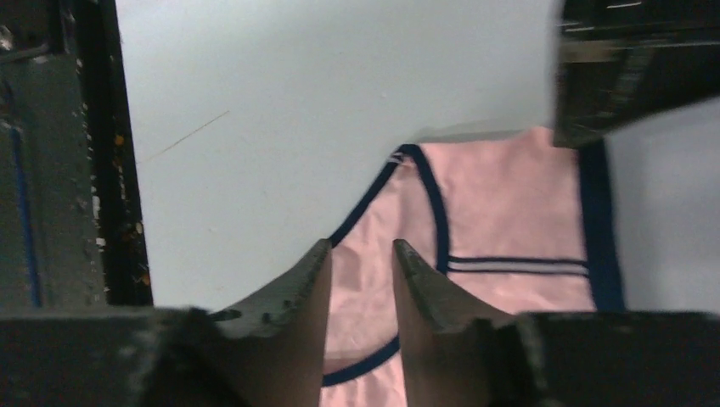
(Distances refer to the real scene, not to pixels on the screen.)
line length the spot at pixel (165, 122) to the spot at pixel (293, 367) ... 22.8 centimetres.
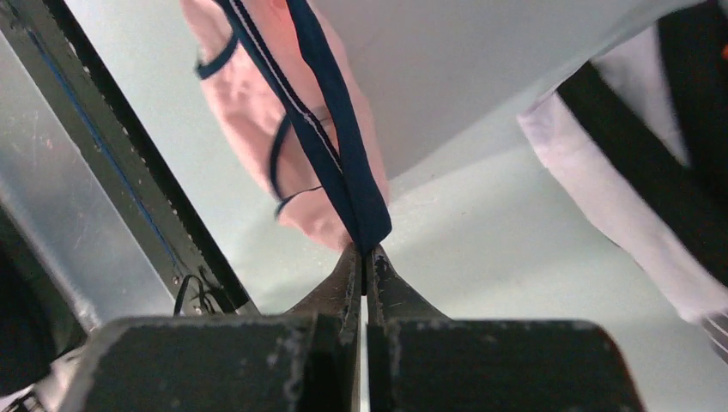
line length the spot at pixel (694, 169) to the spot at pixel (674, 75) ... 3.7 centimetres.
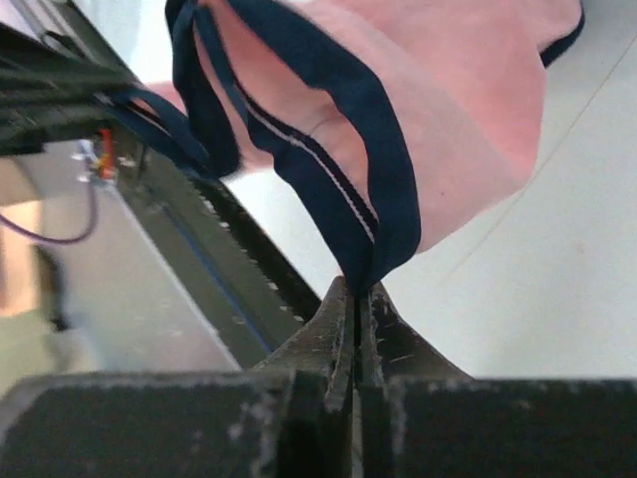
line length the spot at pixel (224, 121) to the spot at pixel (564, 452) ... 15.5 centimetres.
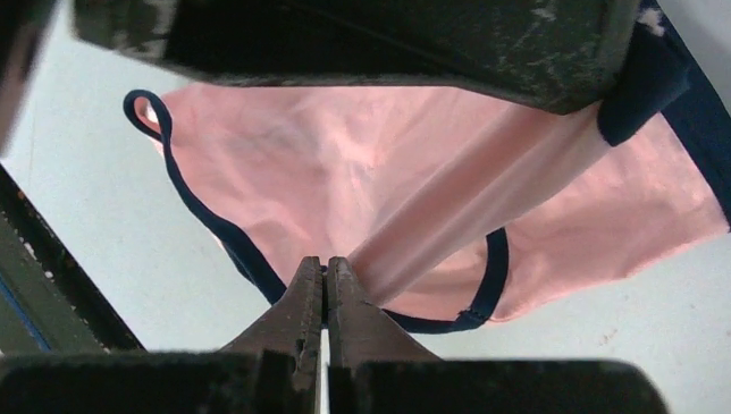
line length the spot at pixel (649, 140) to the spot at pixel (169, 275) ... 26.0 centimetres.
